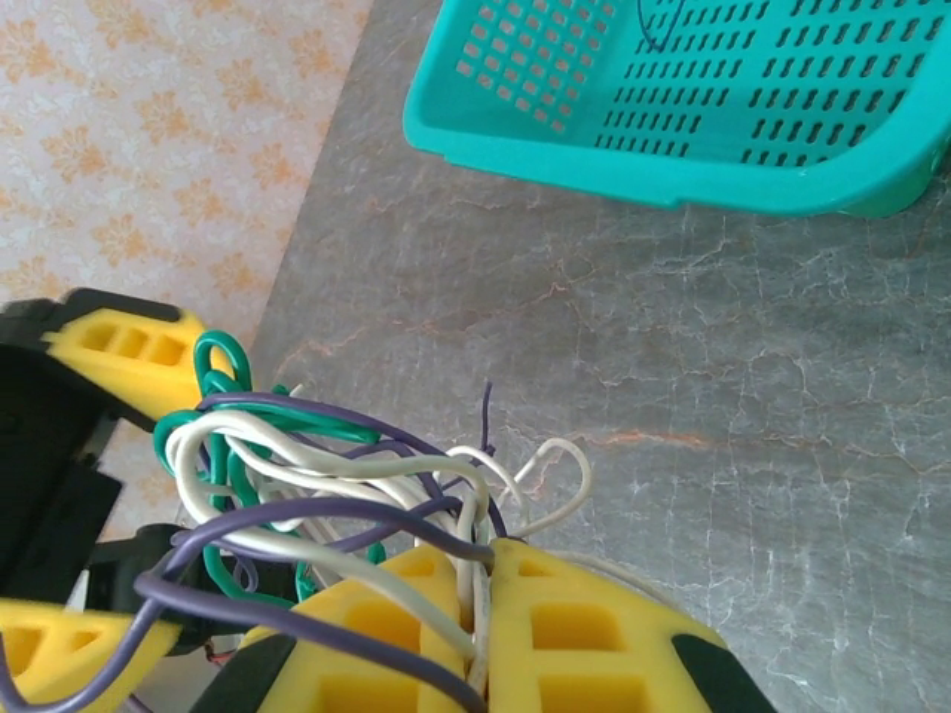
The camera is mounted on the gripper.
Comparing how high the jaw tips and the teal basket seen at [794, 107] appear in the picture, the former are lower.
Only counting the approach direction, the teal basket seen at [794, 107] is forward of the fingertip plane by 22 cm.
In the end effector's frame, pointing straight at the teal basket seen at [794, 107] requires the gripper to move up.
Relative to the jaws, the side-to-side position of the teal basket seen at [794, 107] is 14 cm right.
